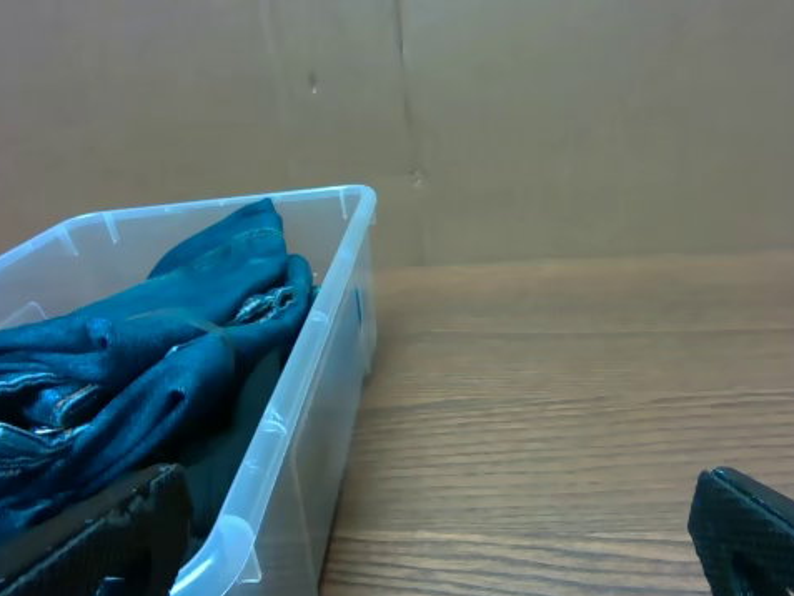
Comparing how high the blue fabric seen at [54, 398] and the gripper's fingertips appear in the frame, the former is higher.
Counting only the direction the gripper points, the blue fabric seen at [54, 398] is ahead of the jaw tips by 0.111 m.
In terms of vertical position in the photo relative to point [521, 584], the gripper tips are further up.
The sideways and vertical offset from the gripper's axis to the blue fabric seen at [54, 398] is 0.160 m to the left and 0.059 m down.
